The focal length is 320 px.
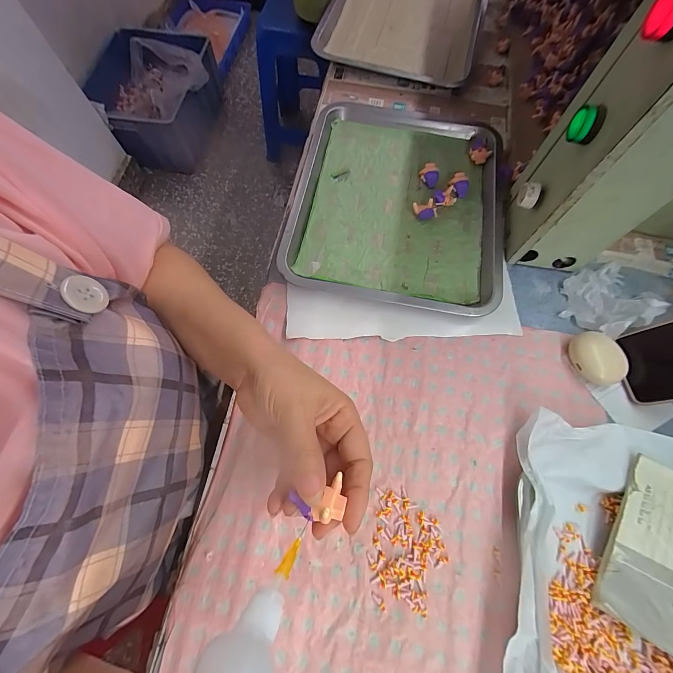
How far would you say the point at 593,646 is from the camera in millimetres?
262

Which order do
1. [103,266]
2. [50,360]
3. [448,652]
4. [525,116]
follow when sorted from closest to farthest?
[50,360] → [103,266] → [448,652] → [525,116]

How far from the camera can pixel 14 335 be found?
0.162 meters

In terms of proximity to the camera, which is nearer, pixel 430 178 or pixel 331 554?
pixel 331 554

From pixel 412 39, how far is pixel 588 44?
0.322 metres

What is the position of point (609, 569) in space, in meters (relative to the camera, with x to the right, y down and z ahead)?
(0.239, 0.204, 0.280)

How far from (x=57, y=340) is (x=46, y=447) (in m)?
0.059

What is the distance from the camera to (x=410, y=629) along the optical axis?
0.273 metres

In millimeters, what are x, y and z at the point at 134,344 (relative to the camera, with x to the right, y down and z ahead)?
(-136, 6, 216)

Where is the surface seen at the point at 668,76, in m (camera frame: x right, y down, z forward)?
(0.233, -0.182, 0.224)

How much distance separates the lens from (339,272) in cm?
39.2

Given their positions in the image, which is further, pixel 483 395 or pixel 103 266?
pixel 483 395

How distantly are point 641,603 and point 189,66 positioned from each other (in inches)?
83.44

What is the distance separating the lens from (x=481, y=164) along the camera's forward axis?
477mm

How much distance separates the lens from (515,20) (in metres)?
0.623

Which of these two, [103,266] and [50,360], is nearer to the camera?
[50,360]

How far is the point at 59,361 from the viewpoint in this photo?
172 mm

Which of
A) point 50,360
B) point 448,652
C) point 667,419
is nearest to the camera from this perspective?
point 50,360

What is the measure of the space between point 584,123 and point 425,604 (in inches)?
17.84

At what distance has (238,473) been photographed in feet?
1.033

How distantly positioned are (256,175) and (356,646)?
1.644 meters

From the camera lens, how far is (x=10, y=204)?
174 mm

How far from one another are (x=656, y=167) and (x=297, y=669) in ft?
1.694
